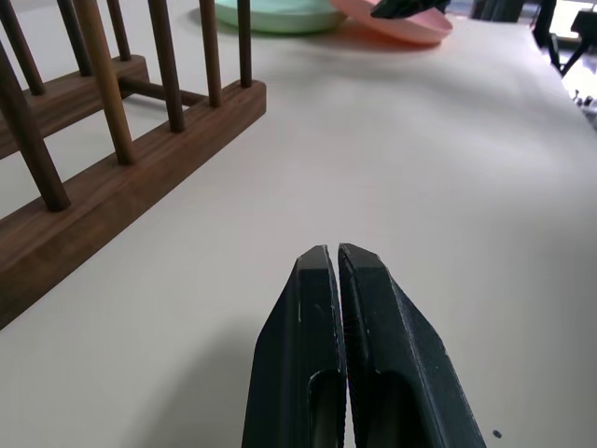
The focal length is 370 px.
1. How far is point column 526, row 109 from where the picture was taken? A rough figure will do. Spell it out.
thirty-two centimetres
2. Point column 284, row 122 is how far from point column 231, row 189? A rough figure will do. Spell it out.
nine centimetres
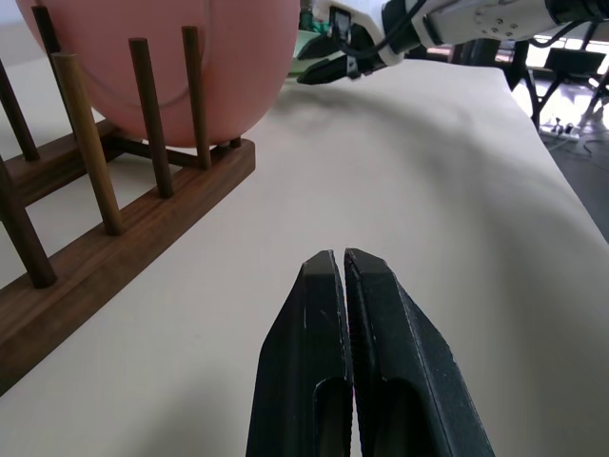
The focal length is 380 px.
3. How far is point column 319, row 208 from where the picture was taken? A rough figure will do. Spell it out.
twenty-five centimetres
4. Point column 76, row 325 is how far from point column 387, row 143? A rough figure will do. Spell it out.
twenty-eight centimetres
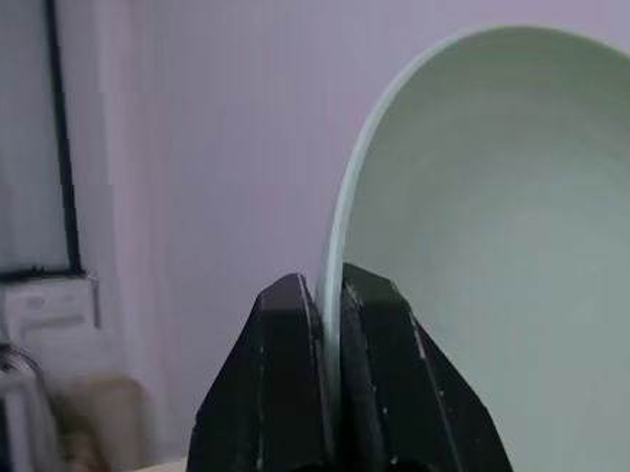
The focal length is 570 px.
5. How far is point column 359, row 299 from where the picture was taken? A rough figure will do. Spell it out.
eight centimetres
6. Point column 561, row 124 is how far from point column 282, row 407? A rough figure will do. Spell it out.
thirteen centimetres
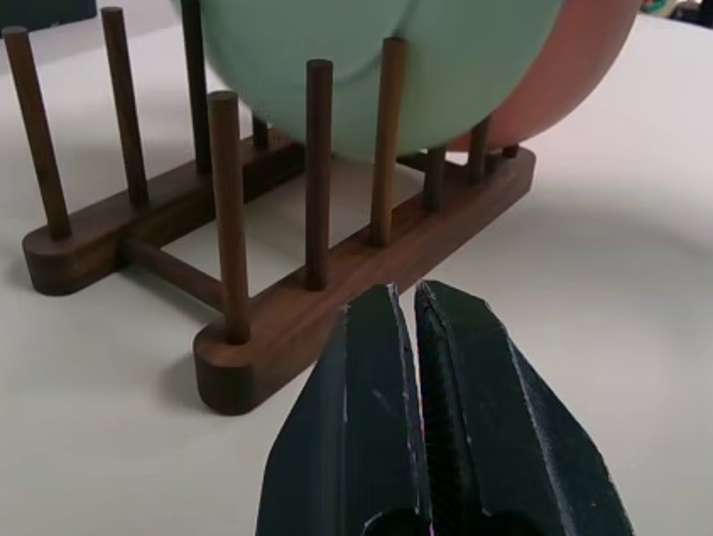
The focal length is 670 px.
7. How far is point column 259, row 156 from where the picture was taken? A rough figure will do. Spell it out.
thirty-four centimetres
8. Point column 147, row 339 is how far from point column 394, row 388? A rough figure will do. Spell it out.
nineteen centimetres
